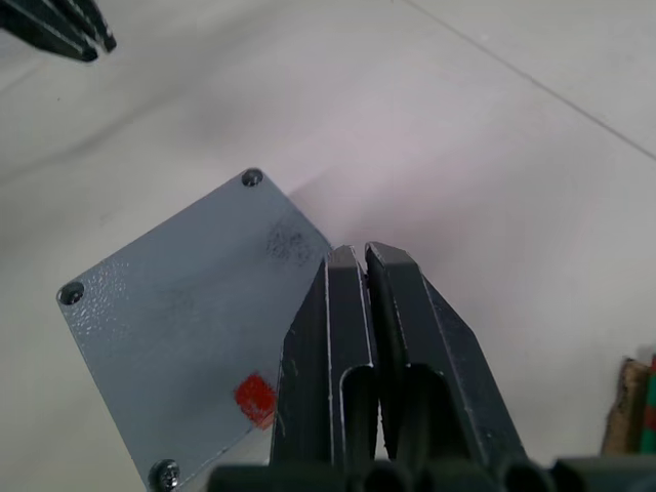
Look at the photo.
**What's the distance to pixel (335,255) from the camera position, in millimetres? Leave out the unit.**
100

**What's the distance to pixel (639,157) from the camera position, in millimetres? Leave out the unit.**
189

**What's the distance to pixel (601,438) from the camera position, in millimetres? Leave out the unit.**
133

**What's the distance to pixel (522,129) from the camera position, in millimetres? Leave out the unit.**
206

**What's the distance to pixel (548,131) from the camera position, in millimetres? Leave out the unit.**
203

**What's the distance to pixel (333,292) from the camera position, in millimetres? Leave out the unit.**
76

